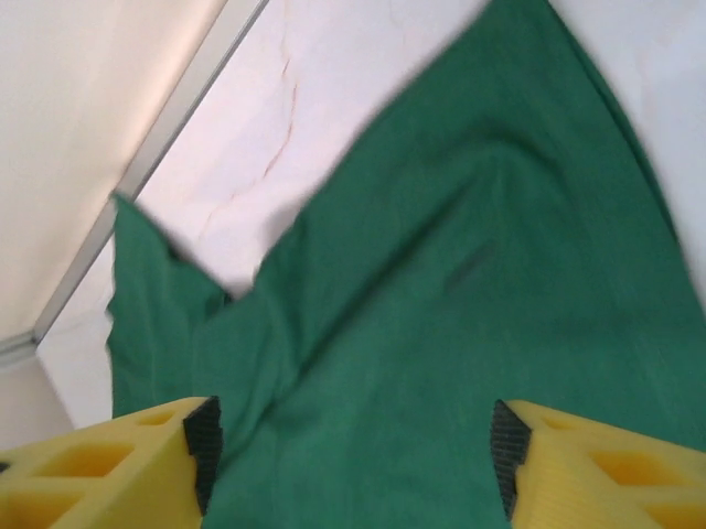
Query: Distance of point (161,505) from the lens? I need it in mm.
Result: 67
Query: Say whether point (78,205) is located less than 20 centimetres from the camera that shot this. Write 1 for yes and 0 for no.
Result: 0
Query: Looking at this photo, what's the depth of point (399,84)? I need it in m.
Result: 0.202
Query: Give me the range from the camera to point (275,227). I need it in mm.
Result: 276
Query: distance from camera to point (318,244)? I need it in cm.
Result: 25.4
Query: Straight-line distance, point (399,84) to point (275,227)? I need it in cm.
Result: 11.9
